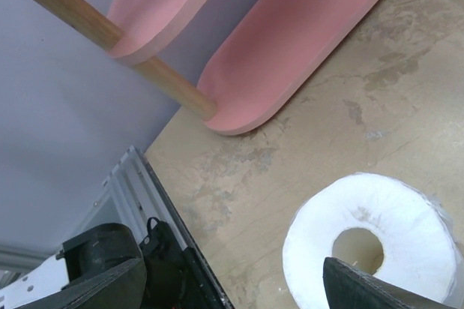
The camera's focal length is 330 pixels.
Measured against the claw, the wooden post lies left.
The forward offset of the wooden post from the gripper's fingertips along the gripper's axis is 302 mm.
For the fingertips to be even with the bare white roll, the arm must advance 71 mm.
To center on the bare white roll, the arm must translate right.
